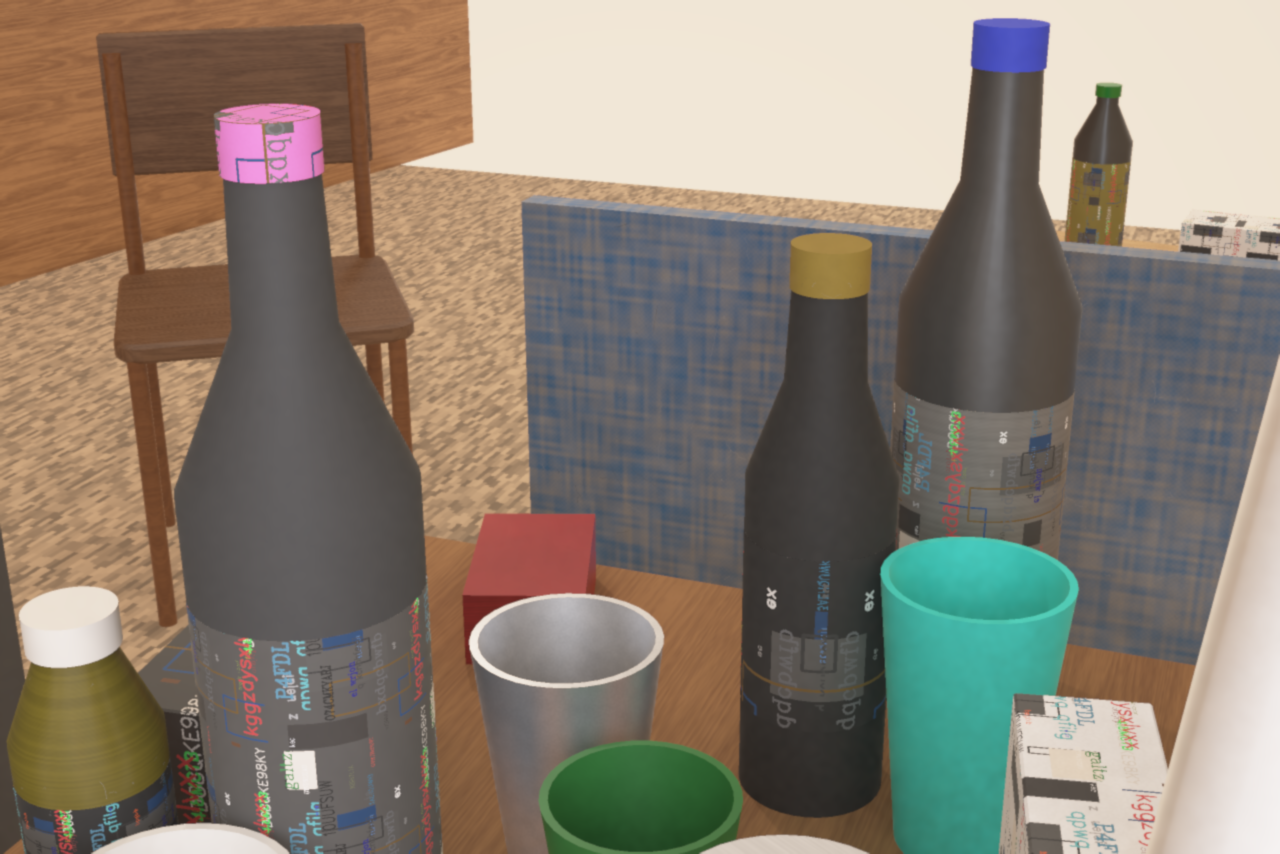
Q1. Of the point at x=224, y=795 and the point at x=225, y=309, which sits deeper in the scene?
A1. point at x=225, y=309

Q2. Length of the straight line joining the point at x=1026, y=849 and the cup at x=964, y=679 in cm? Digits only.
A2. 18.3

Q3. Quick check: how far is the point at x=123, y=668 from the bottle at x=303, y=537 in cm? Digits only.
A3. 9.4

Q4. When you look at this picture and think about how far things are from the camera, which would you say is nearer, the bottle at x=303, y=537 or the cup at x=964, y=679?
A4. bottle

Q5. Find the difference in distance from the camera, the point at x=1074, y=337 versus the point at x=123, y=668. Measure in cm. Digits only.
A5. 14.7

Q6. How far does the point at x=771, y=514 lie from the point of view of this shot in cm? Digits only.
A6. 61.9

